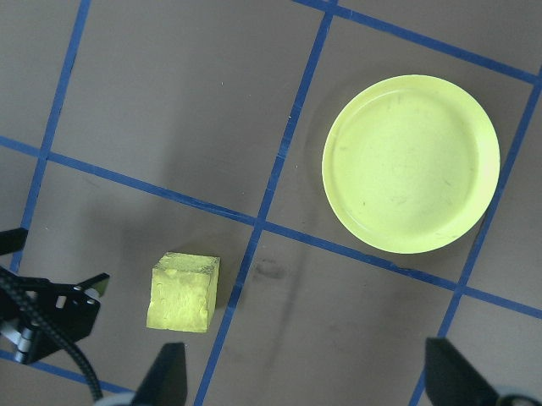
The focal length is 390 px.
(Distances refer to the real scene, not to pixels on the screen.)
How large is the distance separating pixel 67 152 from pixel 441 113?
1.304 ft

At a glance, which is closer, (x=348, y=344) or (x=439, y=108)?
(x=439, y=108)

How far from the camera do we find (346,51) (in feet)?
1.327

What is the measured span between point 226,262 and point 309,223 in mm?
101

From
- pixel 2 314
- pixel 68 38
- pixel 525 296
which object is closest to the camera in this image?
pixel 2 314

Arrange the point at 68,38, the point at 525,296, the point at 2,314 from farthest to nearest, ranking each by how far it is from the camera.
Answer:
the point at 525,296 → the point at 68,38 → the point at 2,314

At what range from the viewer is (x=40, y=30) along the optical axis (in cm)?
40.1

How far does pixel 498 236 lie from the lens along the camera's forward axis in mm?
429

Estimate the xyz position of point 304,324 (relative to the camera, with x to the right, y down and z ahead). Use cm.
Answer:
(3.4, 13.7, 44.1)

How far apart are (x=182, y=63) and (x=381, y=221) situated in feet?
0.878

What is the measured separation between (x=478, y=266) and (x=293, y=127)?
0.839 ft

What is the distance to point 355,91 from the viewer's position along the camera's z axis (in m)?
0.410

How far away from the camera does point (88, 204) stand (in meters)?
0.423

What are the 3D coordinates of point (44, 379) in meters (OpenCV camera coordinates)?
(-0.265, 0.204, 0.448)

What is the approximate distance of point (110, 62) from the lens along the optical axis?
40.5 centimetres

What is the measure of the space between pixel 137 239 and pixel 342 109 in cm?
25.9

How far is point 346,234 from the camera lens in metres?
0.428

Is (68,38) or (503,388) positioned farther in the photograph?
(503,388)

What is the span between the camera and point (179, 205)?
42.4 centimetres

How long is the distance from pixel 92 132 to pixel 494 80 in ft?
1.396

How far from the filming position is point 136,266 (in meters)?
0.432

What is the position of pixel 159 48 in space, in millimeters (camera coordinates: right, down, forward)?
(-118, -159, 404)
